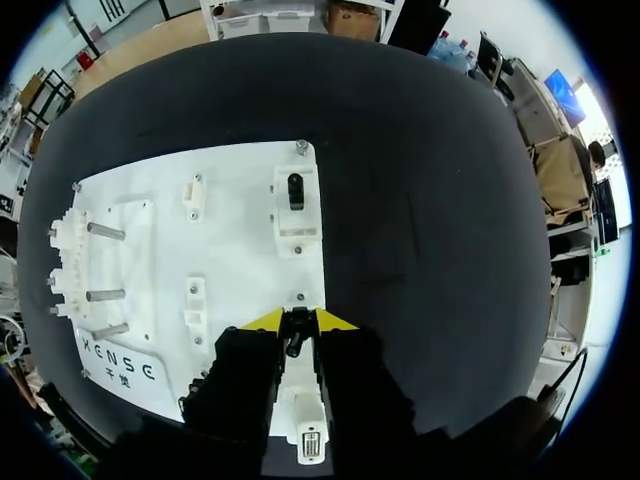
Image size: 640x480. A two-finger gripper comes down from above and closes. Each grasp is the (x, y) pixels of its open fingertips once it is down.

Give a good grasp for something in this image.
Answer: [[176, 198], [215, 198]]

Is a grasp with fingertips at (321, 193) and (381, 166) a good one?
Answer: No

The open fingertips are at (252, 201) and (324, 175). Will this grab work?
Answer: Yes

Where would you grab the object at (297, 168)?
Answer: [[266, 206], [323, 200]]

